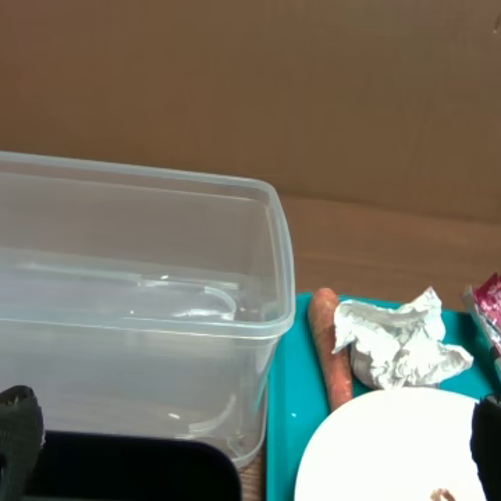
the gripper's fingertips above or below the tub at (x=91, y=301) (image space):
below
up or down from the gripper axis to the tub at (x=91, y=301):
down
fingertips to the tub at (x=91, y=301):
11.9 inches
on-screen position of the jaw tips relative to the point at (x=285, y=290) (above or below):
below
